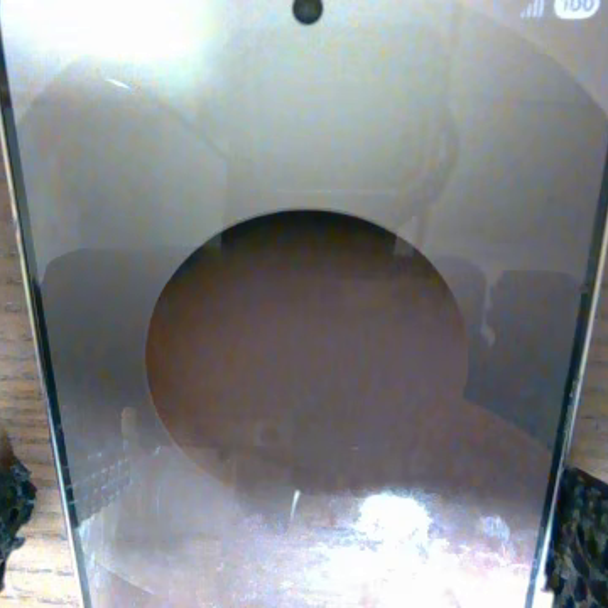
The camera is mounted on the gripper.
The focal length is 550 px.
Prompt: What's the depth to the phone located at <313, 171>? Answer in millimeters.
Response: 73

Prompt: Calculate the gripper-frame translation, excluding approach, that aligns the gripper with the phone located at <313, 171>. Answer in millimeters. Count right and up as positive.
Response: [5, 56]

